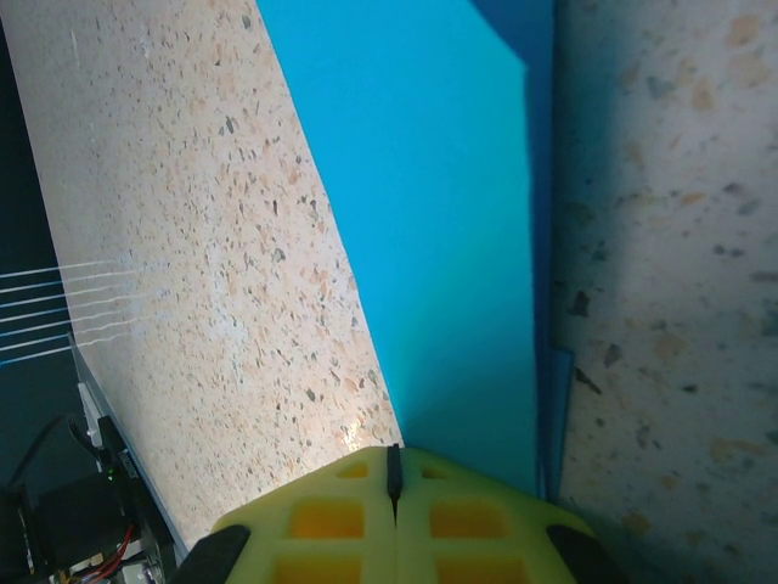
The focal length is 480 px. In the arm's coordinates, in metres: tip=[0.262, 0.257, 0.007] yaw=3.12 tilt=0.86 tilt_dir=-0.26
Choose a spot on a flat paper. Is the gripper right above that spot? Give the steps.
Flat paper: at (438, 220)
Spot straight below the gripper: (412, 465)
Offset right in the picture: about 0.011 m
Offset up in the picture: about 0.050 m
Picture right, in the arm's axes = (cos(yaw), sin(yaw)) = (cos(3.12), sin(3.12)) = (-1.000, 0.022)
Picture up, in the arm's axes = (-sin(yaw), cos(yaw)) = (-0.022, -1.000)
Move = offset right * picture right + offset up * picture up = 0.011 * (-1.000, 0.022) + 0.050 * (-0.022, -1.000) = (-0.012, -0.050) m
Target = tip + move = (0.262, 0.257) + (-0.012, -0.050) = (0.250, 0.207) m
Length of the move = sqrt((-0.012)^2 + (-0.050)^2) = 0.051 m
Lined up (within 0.02 m)? 0.051 >= 0.02, so no
